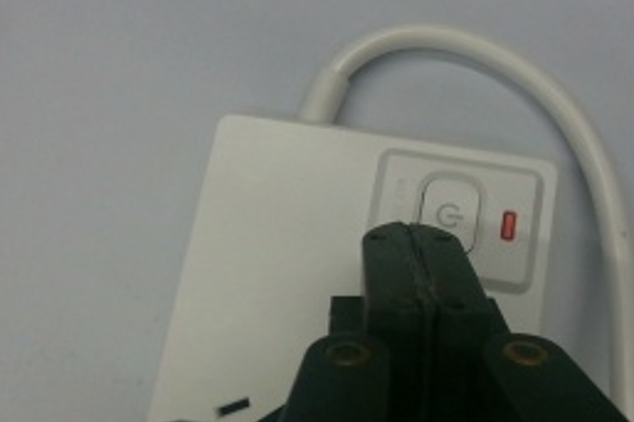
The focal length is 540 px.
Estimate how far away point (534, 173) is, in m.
0.12
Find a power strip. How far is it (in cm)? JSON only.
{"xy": [307, 181], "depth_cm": 12.9}
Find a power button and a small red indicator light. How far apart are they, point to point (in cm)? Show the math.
Power button: pixel (450, 213), depth ≈ 12.3 cm
Small red indicator light: pixel (506, 233), depth ≈ 12.1 cm
Offset across the image ≈ 1.3 cm
Depth offset = 12.3 − 12.1 = 0.2 cm
Straight-line distance = √(offset across the image² + depth offset²) = √(1.3² + 0.2²) = 1.3 cm
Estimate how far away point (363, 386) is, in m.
0.07
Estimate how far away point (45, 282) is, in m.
0.16
